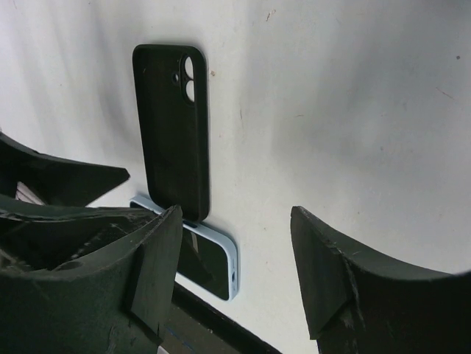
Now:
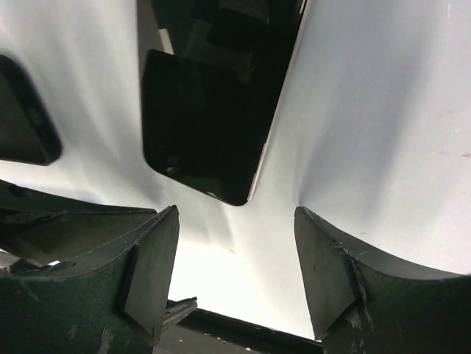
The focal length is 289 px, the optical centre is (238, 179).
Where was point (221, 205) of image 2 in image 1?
hidden
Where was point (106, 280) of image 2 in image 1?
on the gripper
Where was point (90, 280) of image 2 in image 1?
on the gripper
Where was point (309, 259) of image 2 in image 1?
on the gripper
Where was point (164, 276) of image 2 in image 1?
on the gripper
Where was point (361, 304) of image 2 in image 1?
on the gripper
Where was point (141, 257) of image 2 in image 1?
on the gripper
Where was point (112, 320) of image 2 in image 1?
on the gripper
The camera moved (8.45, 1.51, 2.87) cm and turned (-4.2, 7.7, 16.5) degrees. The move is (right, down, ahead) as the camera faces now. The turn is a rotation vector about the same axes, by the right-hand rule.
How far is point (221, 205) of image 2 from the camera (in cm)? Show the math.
Same point in image 1: hidden, so can't triangulate
Depth by eye ≈ 17.7 cm
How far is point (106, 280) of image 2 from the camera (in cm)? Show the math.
Same point in image 1: it moves with the camera, so can't triangulate
Depth by eye ≈ 6.9 cm
